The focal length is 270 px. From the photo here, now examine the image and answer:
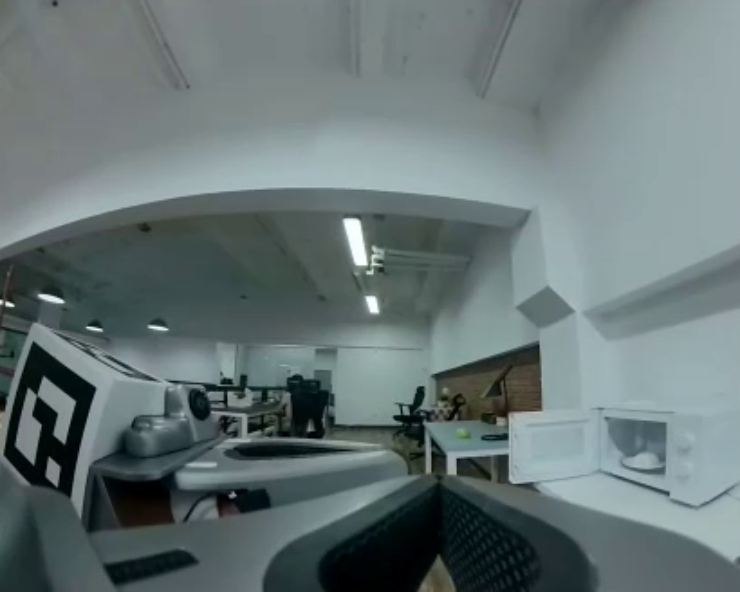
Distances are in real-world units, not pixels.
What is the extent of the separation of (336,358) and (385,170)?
16.563ft

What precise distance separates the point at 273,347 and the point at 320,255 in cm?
256.4

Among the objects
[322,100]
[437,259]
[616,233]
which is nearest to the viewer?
[616,233]

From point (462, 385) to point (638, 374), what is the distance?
129.89 inches

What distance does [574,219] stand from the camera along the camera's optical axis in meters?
1.243

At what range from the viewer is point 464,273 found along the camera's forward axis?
387.8 cm

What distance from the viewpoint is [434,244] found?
13.207 ft

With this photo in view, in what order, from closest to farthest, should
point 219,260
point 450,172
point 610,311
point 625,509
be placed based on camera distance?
point 625,509 → point 610,311 → point 450,172 → point 219,260

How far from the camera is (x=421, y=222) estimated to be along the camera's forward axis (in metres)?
3.653

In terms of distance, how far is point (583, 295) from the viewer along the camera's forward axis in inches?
43.93

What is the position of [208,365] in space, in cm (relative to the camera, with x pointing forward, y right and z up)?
(584.8, -365.6, -140.6)

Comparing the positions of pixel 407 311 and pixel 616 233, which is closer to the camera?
pixel 616 233

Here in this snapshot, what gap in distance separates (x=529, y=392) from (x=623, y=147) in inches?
75.65

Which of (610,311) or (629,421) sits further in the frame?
(610,311)

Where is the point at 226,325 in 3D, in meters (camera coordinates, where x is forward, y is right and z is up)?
(6.192, -3.289, -0.591)

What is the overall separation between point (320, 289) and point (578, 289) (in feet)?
18.094

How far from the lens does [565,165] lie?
4.404 ft

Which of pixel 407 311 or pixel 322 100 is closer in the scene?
pixel 322 100

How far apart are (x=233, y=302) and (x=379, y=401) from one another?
13.272 ft

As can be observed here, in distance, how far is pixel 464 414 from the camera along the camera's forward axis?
3.611 m

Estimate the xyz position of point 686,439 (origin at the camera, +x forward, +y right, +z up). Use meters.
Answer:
(0.315, 0.757, -0.330)

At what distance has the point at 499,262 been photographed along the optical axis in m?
2.576

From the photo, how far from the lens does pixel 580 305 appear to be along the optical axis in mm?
1133
